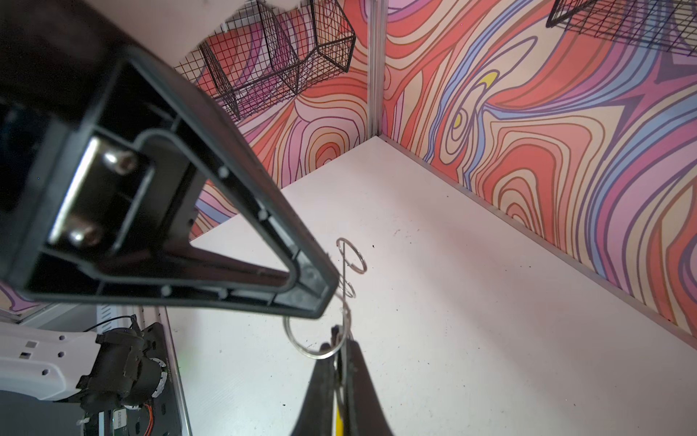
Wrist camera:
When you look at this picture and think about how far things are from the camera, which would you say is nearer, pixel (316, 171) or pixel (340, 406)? Pixel (340, 406)
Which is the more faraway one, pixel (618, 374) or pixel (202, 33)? Pixel (618, 374)
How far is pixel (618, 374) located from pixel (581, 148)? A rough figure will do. ~34 centimeters
